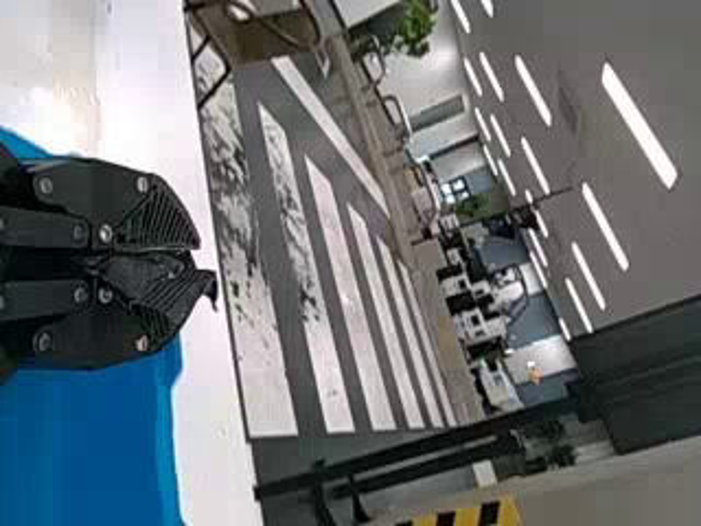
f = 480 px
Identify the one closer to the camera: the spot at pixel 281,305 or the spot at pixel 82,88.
the spot at pixel 82,88
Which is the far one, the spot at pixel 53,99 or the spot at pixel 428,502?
the spot at pixel 428,502
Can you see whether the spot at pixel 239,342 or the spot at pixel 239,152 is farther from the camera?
the spot at pixel 239,152
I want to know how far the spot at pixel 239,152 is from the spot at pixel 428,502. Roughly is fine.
2.1 metres
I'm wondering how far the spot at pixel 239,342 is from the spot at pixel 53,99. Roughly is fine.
1.7 metres
